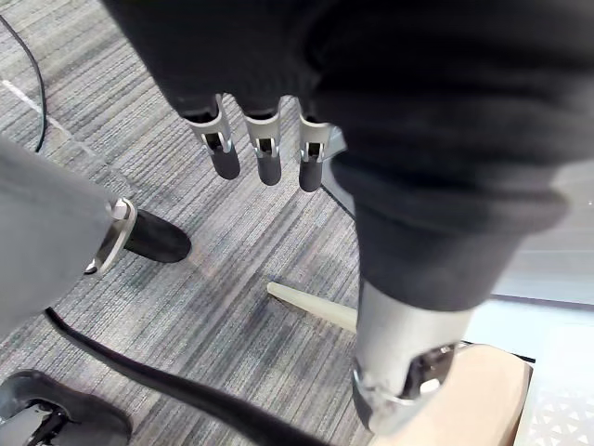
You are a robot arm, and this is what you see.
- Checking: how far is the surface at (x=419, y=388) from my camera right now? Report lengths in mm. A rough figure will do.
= 94
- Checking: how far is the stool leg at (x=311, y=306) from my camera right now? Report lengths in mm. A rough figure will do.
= 419
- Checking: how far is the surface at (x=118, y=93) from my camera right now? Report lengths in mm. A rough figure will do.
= 497
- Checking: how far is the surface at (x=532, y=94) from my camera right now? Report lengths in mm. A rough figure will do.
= 38
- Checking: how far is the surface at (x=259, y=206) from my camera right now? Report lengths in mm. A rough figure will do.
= 568
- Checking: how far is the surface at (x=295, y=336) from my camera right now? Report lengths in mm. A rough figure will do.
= 570
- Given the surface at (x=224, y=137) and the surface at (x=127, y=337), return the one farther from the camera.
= surface at (x=127, y=337)
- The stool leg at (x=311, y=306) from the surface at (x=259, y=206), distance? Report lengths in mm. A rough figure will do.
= 242
